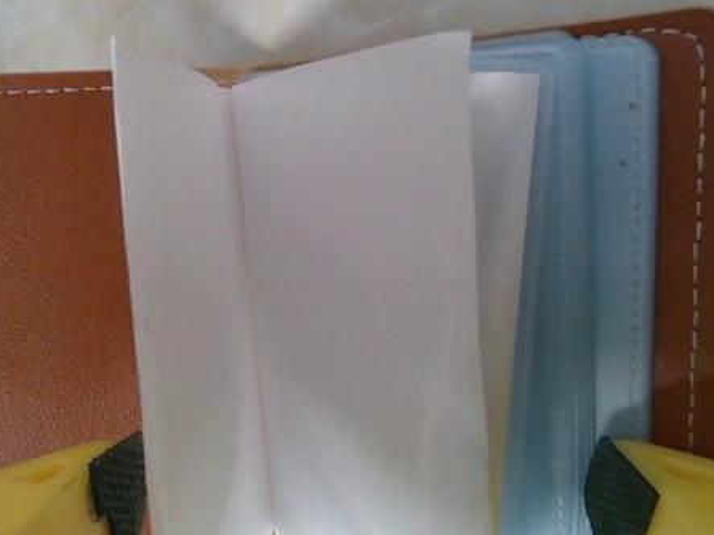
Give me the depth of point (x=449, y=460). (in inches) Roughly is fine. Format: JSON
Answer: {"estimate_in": 3}
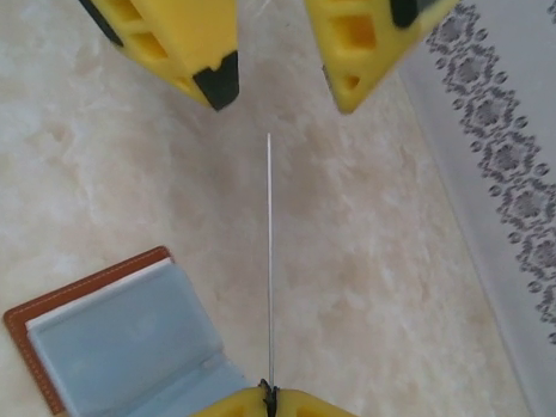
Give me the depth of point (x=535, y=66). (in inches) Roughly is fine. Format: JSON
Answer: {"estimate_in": 21}
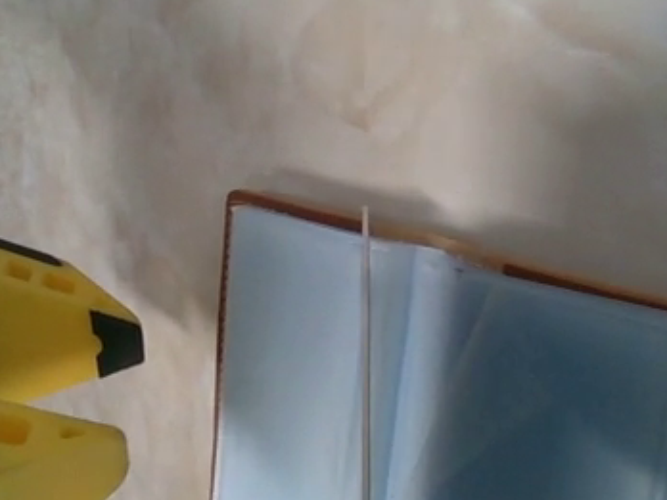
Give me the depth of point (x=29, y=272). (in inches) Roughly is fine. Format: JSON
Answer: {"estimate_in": 9}
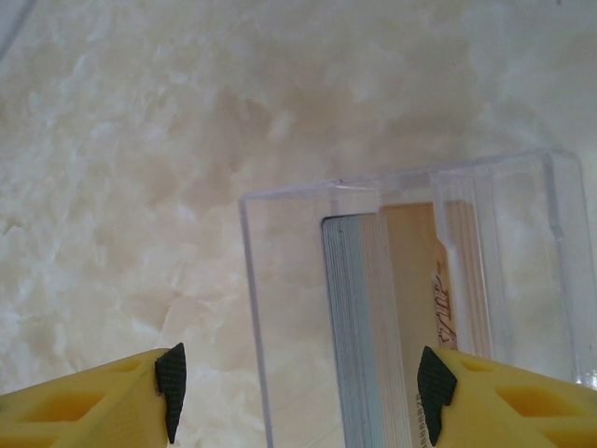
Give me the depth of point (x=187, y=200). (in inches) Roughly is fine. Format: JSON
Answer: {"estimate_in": 9}
